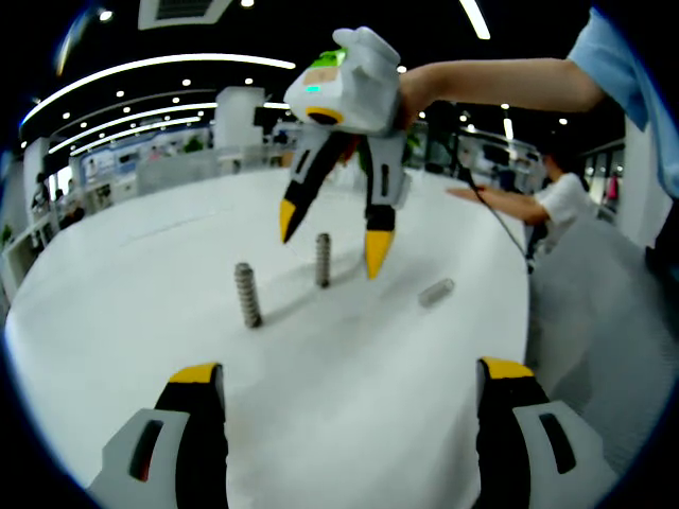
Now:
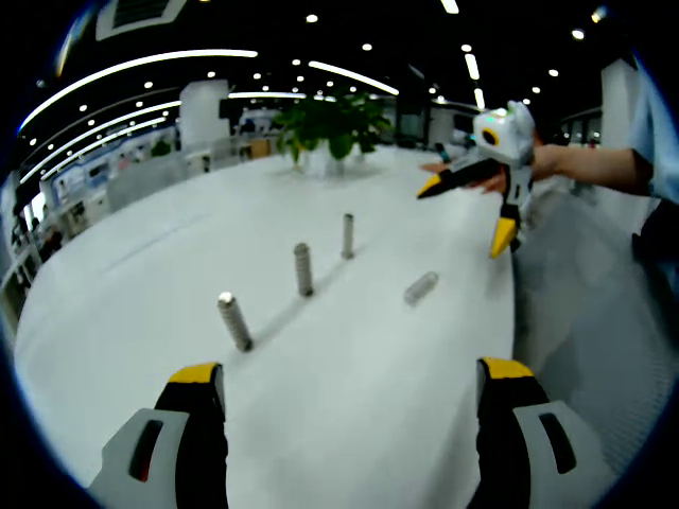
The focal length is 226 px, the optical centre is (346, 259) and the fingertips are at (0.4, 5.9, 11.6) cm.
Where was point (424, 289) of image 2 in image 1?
[440, 294]
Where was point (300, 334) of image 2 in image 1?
[312, 319]
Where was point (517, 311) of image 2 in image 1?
[530, 323]
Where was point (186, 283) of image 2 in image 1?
[203, 263]
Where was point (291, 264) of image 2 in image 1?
[311, 253]
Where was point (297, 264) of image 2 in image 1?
[318, 252]
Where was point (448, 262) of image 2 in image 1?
[465, 272]
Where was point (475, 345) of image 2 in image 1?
[485, 349]
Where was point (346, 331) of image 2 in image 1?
[358, 322]
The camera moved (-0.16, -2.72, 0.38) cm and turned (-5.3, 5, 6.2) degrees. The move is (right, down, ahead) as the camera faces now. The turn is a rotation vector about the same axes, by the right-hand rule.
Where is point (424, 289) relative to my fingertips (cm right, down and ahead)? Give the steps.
Match in image 1: (440, 294)
Lens distortion: small
Without the rotation = (440, 294) rotated by (5.3, -5, -6.2) degrees = (419, 263)
Disparity in y = 263 - 289 = -26 px
Pixels from centre = 263 - 259 = 4 px
Depth = (focal length * move down - pixels from centre * move ahead) / disparity = (226 * (-2.72) - 4 * 0.38) / (-26) = (-614.72 - 1.52) / (-26) = -616.24 / (-26) = 23.7 cm
Right of the camera ~ 8.7 cm
Down from the camera ~ 3.2 cm
Offset = (right, down, depth) - fingertips = (8.7, 3.2, 23.7) - (0.4, 5.9, 11.6) = (8.3, -2.7, 12.1) cm
Between the fingers? no
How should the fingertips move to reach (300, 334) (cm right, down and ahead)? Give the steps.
Match in image 1: (312, 319)
Lens distortion: small
Without the rotation = (312, 319) rotated by (5.3, -5, -6.2) degrees = (298, 302)
Disparity in y = 302 - 334 = -32 px
Pixels from centre = 302 - 259 = 43 px
Depth = (focal length * move down - pixels from centre * move ahead) / disparity = (226 * (-2.72) - 43 * 0.38) / (-32) = (-614.72 - 16.34) / (-32) = -631.06 / (-32) = 19.7 cm
Right of the camera ~ -4.2 cm
Down from the camera ~ 6.9 cm
Offset = (right, down, depth) - fingertips = (-4.2, 6.9, 19.7) - (0.4, 5.9, 11.6) = (-4.6, 1.0, 8.1) cm
Between the fingers? no
